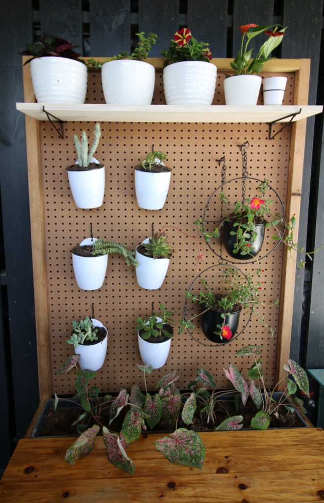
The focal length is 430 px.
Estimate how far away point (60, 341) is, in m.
1.611
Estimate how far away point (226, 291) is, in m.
1.619
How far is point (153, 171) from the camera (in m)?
1.410
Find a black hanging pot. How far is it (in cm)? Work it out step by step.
Position in the image: (233, 240)
Endpoints: (222, 238), (262, 242)
Apparent size = √((262 - 222)² + (242 - 238)²) = 40 px
True size ≈ 13.7 cm
Depth = focal length × true size / apparent size = 430 × 13.7 / 40 = 147.3 cm
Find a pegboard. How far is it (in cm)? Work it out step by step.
Position in the image: (137, 227)
Endpoints: (110, 391), (220, 74)
Apparent size = √((220 - 110)² + (391 - 74)²) = 336 px
True size ≈ 120.6 cm
Depth = focal length × true size / apparent size = 430 × 120.6 / 336 = 154.3 cm
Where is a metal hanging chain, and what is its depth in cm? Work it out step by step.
Position in the image: (243, 168)
Endpoints: (242, 204), (244, 141)
Apparent size = √((244 - 242)² + (204 - 141)²) = 63 px
True size ≈ 22.3 cm
Depth = focal length × true size / apparent size = 430 × 22.3 / 63 = 152.2 cm
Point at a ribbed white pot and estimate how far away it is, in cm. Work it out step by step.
Position in the image: (59, 80)
Endpoints: (30, 71), (86, 87)
Apparent size = √((86 - 30)² + (87 - 71)²) = 58 px
True size ≈ 17.4 cm
Depth = focal length × true size / apparent size = 430 × 17.4 / 58 = 129.0 cm
